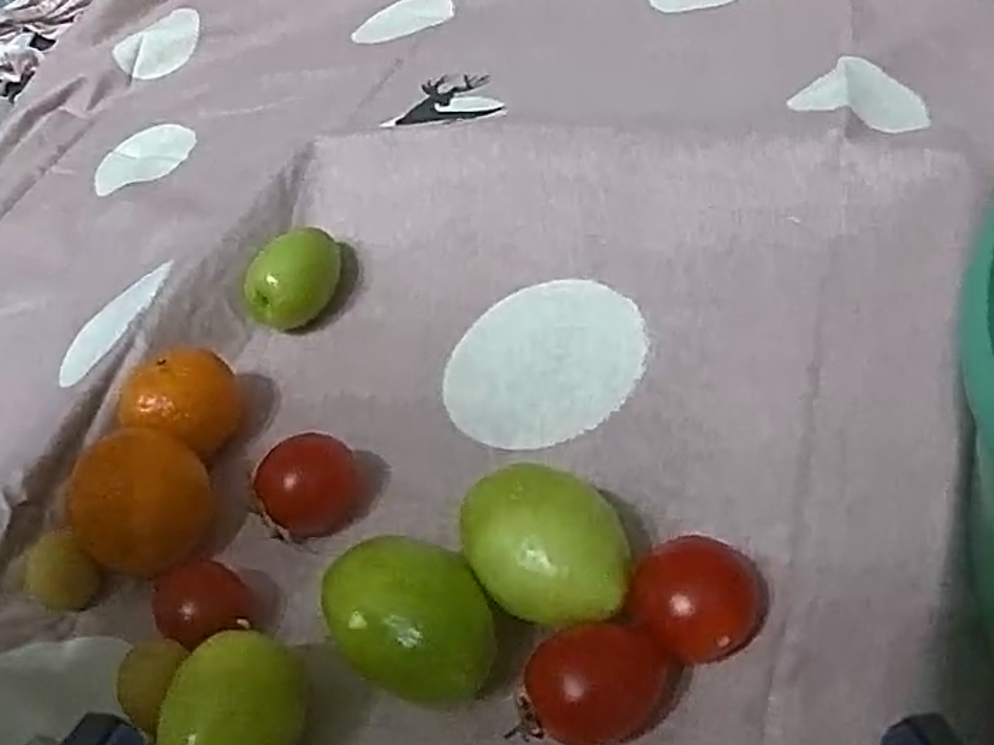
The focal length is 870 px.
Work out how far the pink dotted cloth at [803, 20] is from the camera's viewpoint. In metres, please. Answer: 0.392
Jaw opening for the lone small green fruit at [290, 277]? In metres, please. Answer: 0.044
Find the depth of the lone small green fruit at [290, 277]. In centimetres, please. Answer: 31.0
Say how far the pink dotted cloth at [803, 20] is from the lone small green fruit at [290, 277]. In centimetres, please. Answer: 29.6
